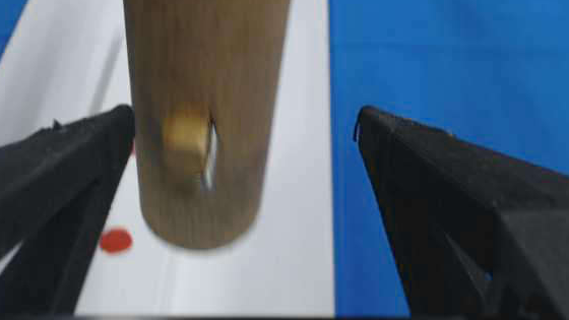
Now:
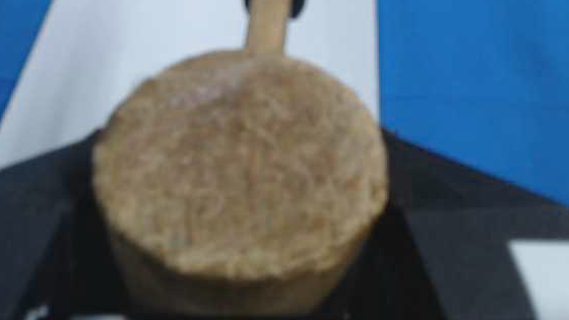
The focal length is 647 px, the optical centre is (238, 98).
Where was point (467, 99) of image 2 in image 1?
[405, 43]
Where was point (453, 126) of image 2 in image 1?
[392, 64]
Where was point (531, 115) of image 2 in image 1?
[460, 55]
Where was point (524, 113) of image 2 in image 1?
[453, 54]
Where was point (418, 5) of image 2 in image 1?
out of view
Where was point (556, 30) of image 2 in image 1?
out of view
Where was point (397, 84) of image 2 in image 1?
[345, 33]
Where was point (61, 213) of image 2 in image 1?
on the gripper
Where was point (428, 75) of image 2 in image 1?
[371, 26]
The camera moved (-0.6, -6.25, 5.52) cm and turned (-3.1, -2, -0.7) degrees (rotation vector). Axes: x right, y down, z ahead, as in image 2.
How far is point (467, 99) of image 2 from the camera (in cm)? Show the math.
Match in image 1: (405, 43)
Lens distortion: small
Without the rotation = (405, 43) rotated by (3.1, 2, 0.7) degrees = (431, 9)
Parallax in y = 9 - 99 = -90 px
Pixels from centre = 9 - 98 = -89 px
Depth = (focal length * move down - pixels from centre * move ahead) / parallax = (647 * (-6.25) - (-89) * 5.52) / (-90) = (-4043.75 - (-491.28)) / (-90) = -3552.47 / (-90) = 39.5 cm
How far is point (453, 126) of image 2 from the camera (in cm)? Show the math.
Match in image 1: (392, 64)
Lens distortion: small
Without the rotation = (392, 64) rotated by (3.1, 2, 0.7) degrees = (417, 30)
Parallax in y = 30 - 126 = -96 px
Pixels from centre = 30 - 98 = -68 px
Depth = (focal length * move down - pixels from centre * move ahead) / parallax = (647 * (-6.25) - (-68) * 5.52) / (-96) = (-4043.75 - (-375.36)) / (-96) = -3668.39 / (-96) = 38.2 cm
